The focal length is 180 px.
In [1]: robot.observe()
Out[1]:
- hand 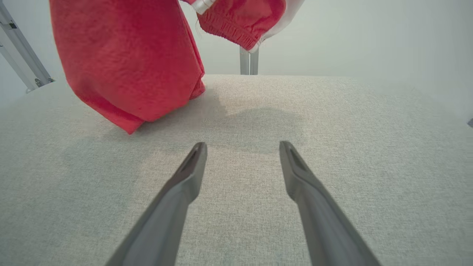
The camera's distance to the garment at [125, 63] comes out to 8.3 inches.
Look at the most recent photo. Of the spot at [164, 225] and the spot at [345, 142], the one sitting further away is the spot at [345, 142].
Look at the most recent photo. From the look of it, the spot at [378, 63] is 27.4 inches from the camera.
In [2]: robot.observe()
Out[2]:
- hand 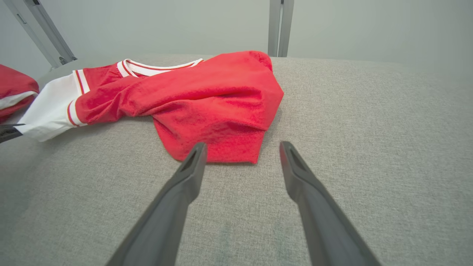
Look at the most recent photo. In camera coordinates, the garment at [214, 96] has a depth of 8.7 inches.
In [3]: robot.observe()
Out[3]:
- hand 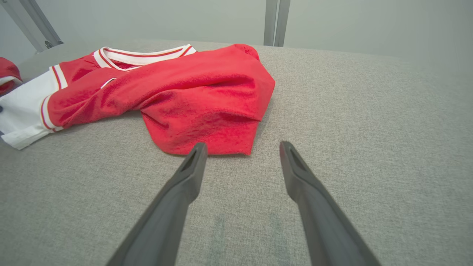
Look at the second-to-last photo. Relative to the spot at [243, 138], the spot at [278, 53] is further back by 19.7 inches.
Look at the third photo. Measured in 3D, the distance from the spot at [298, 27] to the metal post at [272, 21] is 3.7 inches.
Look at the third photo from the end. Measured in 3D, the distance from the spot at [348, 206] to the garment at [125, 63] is 12.0 inches.
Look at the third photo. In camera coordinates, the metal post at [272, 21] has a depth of 24.8 inches.
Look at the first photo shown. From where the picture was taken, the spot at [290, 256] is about 6.8 inches away.
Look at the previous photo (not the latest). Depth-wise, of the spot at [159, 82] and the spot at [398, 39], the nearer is the spot at [159, 82].
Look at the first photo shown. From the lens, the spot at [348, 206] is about 8.0 inches away.
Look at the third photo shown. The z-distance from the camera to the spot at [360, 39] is 24.1 inches.
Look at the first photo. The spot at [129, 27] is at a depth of 7.7 inches.
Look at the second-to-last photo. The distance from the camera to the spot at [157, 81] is 10.3 inches.
